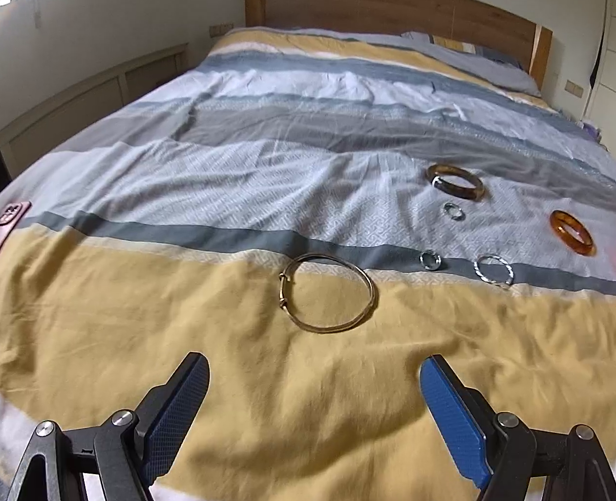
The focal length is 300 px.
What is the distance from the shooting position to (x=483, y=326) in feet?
0.606

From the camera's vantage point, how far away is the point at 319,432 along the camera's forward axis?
0.139 meters

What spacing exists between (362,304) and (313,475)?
0.117m

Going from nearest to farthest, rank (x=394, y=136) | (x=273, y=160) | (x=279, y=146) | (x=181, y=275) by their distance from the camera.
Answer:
(x=181, y=275)
(x=273, y=160)
(x=279, y=146)
(x=394, y=136)

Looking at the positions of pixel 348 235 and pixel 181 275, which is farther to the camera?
pixel 348 235

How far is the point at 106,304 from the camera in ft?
0.637

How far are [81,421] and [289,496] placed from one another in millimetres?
143

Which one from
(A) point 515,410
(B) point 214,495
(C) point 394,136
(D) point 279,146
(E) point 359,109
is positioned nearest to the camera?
(B) point 214,495

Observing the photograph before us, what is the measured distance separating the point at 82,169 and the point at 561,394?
60.0 cm

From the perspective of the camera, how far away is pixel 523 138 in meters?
0.536

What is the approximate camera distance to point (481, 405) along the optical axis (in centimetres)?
7.2

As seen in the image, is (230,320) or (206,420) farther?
(230,320)

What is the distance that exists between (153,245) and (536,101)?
1.674 meters

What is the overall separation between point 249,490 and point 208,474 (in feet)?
0.077

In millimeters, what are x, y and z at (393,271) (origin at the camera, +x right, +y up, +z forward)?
(66, -15, 225)

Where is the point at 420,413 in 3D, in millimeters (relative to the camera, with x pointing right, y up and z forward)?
(64, -91, 144)

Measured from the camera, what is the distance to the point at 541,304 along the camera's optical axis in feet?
0.648

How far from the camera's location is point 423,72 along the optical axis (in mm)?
965

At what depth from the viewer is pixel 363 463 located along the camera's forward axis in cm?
12.9

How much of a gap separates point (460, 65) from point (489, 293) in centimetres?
147.0

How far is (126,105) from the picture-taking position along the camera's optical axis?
1.240 meters

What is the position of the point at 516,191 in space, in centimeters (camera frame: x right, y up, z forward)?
(28.0, 8.6, 33.2)

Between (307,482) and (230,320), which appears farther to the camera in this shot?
(230,320)
